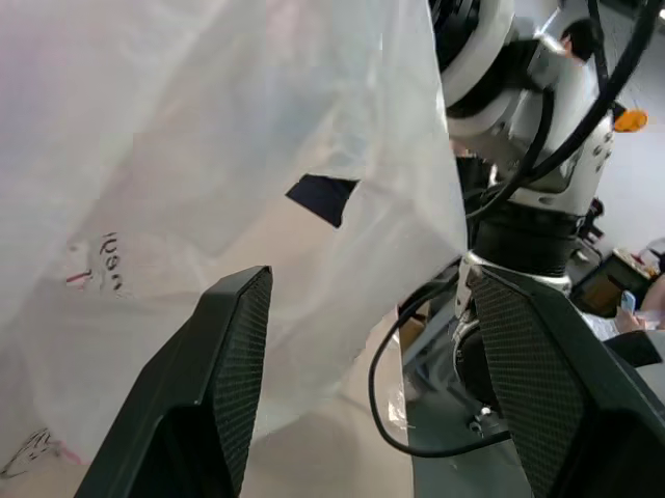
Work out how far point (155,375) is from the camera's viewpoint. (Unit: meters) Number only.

0.062

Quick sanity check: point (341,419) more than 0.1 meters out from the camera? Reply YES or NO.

YES

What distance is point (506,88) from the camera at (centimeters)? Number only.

20.5

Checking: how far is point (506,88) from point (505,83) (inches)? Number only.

0.1

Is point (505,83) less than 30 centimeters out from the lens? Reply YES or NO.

YES

